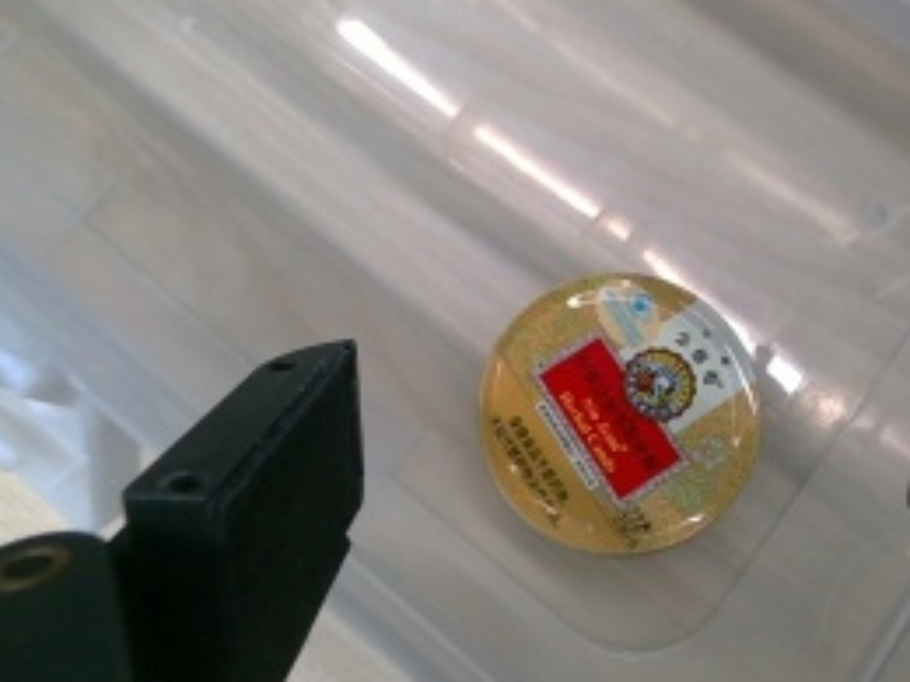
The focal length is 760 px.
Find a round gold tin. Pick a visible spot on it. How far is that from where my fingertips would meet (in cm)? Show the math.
Where the fingertips would meet: pixel (622, 372), depth ≈ 11.2 cm
Round gold tin: pixel (621, 414), depth ≈ 18.8 cm
Ahead = object depth − fingertip depth = 18.8 − 11.2 = 7.6 cm
Right of the fingertips ≈ 0.6 cm
Down from the fingertips ≈ 1.5 cm
Straight-line distance = √(ahead² + right² + down²) = √(7.6² + 0.6² + 1.5²) = 7.8 cm
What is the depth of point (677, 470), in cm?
18.5
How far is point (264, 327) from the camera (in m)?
0.219
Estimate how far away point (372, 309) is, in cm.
22.0
